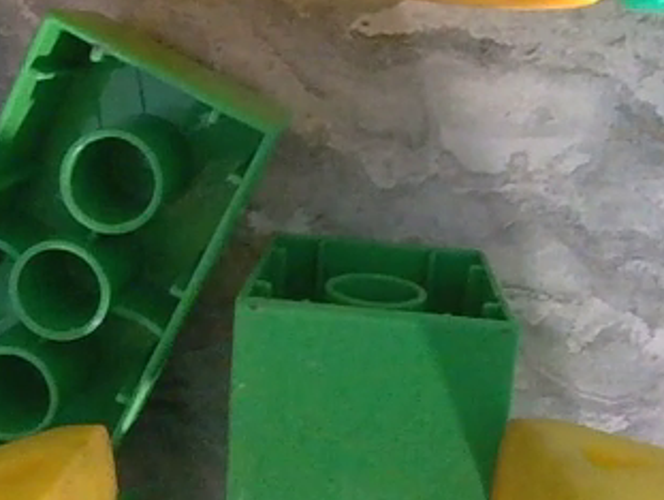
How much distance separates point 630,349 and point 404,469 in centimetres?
4.5

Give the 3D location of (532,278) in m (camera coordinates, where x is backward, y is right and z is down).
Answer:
(-0.124, 0.029, 0.004)

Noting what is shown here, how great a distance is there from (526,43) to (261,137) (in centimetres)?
3.9

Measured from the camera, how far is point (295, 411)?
0.100 m

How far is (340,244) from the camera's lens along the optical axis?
12.0 cm

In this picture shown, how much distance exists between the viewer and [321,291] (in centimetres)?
12.0

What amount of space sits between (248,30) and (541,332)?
0.062 metres

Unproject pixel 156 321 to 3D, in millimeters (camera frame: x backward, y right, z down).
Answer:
(-110, -23, 9)

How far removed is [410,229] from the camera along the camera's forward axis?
12.3 cm

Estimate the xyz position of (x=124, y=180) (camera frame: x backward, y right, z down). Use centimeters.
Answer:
(-11.3, -2.8, -1.0)

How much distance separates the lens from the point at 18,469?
0.266 ft

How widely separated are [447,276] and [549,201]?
1.9 cm

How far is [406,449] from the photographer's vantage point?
0.100 meters

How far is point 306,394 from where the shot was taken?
100 mm

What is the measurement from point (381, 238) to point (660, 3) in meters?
0.054

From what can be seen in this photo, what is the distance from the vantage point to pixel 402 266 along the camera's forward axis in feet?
0.392

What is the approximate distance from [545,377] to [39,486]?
77 millimetres

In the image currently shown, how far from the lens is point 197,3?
0.117 m

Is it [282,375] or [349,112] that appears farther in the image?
[349,112]

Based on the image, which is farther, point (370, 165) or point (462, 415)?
point (370, 165)
